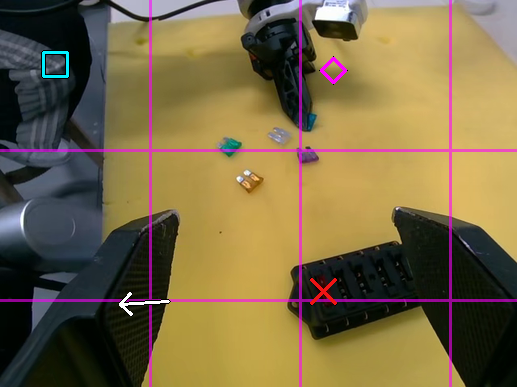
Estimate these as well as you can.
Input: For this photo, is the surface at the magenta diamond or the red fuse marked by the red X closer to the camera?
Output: The red fuse marked by the red X
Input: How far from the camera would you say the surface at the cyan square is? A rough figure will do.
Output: ~59 cm
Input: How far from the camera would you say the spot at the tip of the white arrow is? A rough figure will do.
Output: ~6 cm
